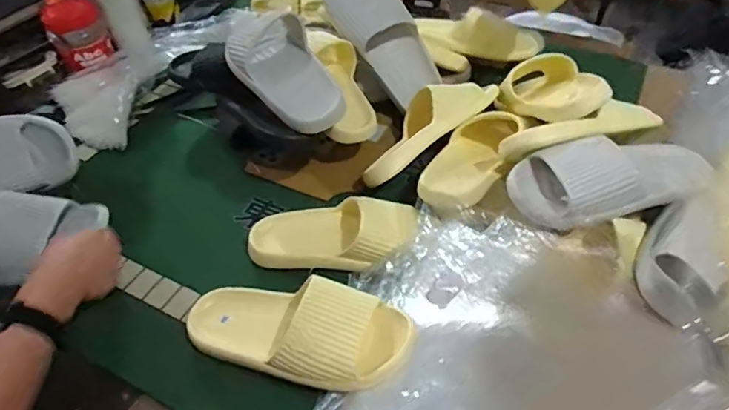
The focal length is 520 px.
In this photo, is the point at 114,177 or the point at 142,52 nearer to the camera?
the point at 114,177

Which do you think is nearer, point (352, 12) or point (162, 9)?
point (352, 12)

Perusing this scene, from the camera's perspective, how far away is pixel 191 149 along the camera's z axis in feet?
2.69

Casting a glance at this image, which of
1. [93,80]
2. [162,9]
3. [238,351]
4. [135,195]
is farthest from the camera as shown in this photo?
[162,9]

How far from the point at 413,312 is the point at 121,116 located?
1.850 ft

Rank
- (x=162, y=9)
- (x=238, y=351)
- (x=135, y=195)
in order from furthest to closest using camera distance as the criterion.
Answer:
1. (x=162, y=9)
2. (x=135, y=195)
3. (x=238, y=351)

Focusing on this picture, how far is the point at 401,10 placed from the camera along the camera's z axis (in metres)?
0.79

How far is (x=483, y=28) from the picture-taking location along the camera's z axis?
2.894ft

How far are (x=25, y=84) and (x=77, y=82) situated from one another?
0.276 ft

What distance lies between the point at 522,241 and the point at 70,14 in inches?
30.77

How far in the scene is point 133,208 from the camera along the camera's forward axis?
0.74 metres

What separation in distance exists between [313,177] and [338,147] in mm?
75

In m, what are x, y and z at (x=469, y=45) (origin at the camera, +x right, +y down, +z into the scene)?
(0.183, -0.278, 0.902)

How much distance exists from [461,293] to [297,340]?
0.19m

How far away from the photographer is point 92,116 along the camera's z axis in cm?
80.4

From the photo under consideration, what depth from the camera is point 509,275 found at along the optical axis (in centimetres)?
56.7

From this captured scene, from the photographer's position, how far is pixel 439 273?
0.57m

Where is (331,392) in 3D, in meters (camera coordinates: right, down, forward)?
(-0.033, 0.187, 0.520)

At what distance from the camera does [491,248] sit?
57.4 cm

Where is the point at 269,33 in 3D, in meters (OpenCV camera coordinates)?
(-0.139, -0.252, 0.760)

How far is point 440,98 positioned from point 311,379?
0.41 meters

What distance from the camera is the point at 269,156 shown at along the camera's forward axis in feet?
2.60

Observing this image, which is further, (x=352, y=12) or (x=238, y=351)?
(x=352, y=12)
